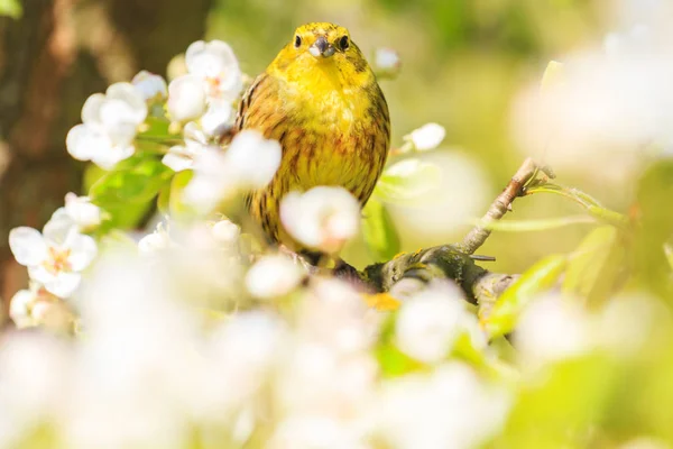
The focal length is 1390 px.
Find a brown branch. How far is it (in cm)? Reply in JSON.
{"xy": [453, 255], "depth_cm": 58.0}
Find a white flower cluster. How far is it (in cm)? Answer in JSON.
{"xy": [54, 257], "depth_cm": 53.0}
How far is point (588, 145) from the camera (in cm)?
45.0
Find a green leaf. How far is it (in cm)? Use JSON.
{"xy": [537, 223], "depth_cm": 45.4}
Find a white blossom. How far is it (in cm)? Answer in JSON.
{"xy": [232, 168], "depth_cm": 48.3}
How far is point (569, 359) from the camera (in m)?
0.397
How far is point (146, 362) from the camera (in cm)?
41.8
